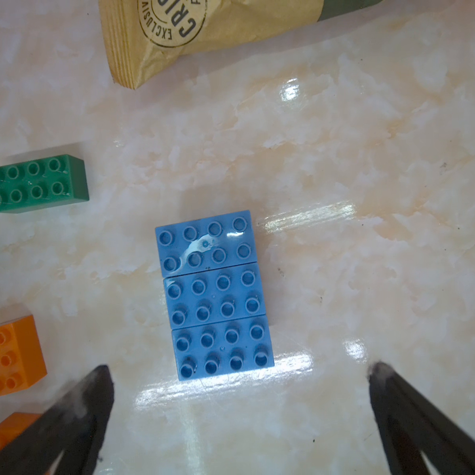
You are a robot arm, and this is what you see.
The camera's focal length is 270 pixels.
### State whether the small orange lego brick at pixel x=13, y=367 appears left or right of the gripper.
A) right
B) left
B) left

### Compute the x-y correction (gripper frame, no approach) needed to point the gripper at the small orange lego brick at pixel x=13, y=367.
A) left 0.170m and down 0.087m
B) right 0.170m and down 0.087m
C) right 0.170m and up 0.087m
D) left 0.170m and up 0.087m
A) left 0.170m and down 0.087m

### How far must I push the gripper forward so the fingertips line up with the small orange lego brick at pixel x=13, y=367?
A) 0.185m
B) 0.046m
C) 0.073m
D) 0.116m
C) 0.073m

